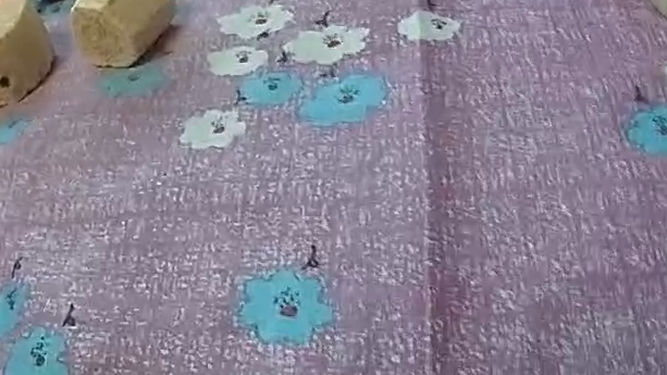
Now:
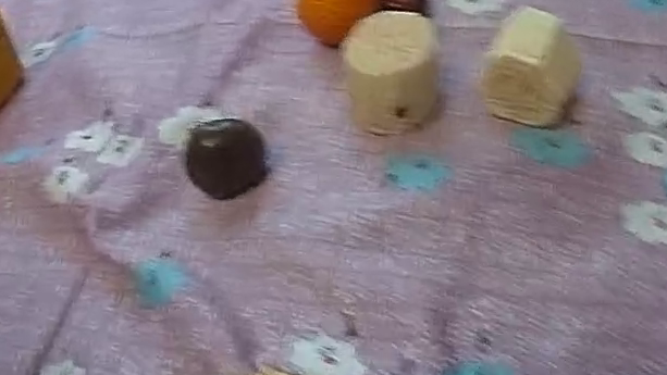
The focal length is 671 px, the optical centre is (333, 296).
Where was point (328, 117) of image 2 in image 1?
out of view
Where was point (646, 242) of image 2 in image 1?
[196, 149]
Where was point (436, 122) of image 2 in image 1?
[45, 83]
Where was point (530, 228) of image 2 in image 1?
[87, 159]
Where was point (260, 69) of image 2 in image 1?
out of view
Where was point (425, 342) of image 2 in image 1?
out of view
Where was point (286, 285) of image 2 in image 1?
out of view
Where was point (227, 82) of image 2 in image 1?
out of view
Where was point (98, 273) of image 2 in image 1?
out of view
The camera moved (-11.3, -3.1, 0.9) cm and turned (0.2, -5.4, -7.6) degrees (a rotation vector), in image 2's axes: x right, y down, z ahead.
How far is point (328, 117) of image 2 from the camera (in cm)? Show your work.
Match in image 1: out of view, so can't triangulate
Estimated depth ≈ 23.9 cm
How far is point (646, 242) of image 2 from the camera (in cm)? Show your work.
Match in image 1: (196, 149)
Lens distortion: too large to triangulate
Estimated depth ≈ 18.8 cm
